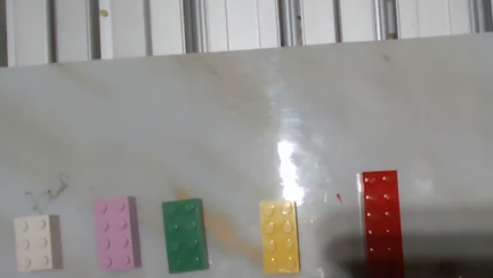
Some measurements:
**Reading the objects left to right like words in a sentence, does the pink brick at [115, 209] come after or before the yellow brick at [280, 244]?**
Before

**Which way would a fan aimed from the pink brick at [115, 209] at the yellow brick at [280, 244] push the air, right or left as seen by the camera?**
Right

